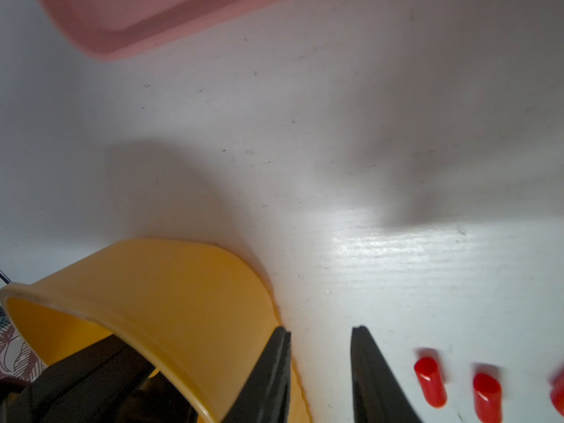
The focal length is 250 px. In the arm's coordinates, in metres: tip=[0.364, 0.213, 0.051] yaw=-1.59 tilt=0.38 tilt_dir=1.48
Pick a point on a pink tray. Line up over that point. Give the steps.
Pink tray: at (119, 16)
Where the gripper would land: (346, 268)
Offset right in the picture ≈ -0.109 m
Offset up in the picture ≈ 0.105 m
Picture right, in the arm's axes = (cos(yaw), sin(yaw)) = (cos(-1.59), sin(-1.59)) = (-0.019, -1.000)
Picture up, in the arm's axes = (-sin(yaw), cos(yaw)) = (1.000, -0.019)
Move = offset right · picture right + offset up · picture up = -0.109 · (-0.019, -1.000) + 0.105 · (1.000, -0.019) = (0.107, 0.107) m
New position = tip + move = (0.364, 0.213) + (0.107, 0.107) = (0.471, 0.320) m
Distance to move = √(0.107² + 0.107²) = 0.151 m
Lined up before moving (within 0.02 m)? 0.151 ≥ 0.02, so no
